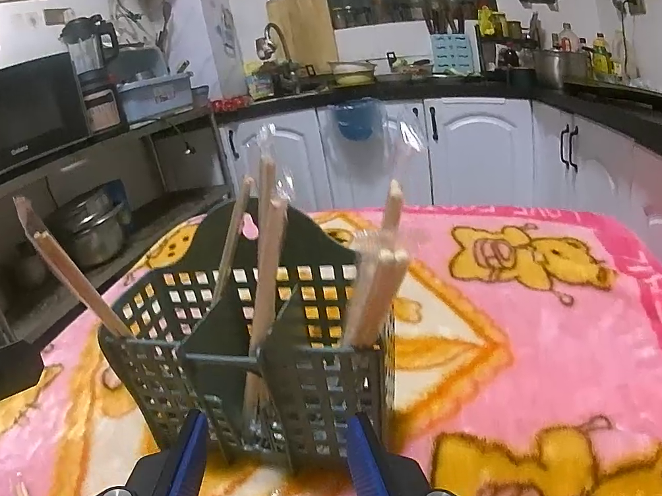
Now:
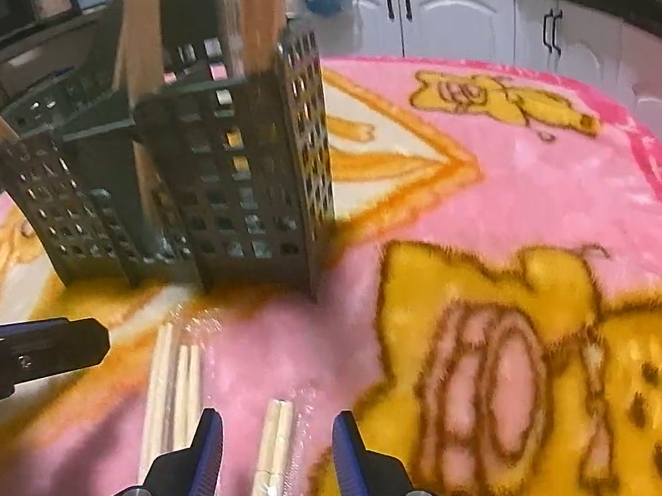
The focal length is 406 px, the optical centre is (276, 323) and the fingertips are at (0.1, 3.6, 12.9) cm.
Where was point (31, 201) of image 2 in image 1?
[140, 388]
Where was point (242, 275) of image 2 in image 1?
[326, 465]
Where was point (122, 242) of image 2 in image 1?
[226, 432]
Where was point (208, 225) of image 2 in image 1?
[304, 433]
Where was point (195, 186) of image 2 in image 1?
[299, 409]
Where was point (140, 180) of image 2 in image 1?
[248, 392]
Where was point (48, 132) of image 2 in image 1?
[171, 347]
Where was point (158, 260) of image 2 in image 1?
[256, 449]
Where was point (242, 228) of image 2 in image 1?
[332, 438]
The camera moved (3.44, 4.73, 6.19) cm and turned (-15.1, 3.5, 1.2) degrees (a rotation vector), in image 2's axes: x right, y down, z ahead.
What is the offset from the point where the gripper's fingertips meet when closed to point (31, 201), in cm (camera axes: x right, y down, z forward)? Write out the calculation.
Same point in image 1: (140, 388)
Lens distortion: too large to triangulate
Estimated depth: about 19.6 cm
Right of the camera: about -14.2 cm
Down from the camera: about -7.1 cm
Offset = (right, down, depth) - fingertips = (-14.2, -7.1, 19.6) - (0.1, 3.6, 12.9) = (-14.3, -10.7, 6.7) cm
Between the fingers? no
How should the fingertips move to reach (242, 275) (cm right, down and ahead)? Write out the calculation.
Same point in image 1: (326, 465)
Lens distortion: too large to triangulate
Estimated depth: about 20.3 cm
Right of the camera = (x - centre x) * depth / focal length = (242 - 276) * 20.3 / 406 = -1.7 cm
Down from the camera = (y - centre y) * depth / focal length = (275 - 323) * 20.3 / 406 = -2.4 cm
Offset = (right, down, depth) - fingertips = (-1.7, -2.4, 20.3) - (0.1, 3.6, 12.9) = (-1.8, -6.0, 7.4) cm
Between the fingers? no
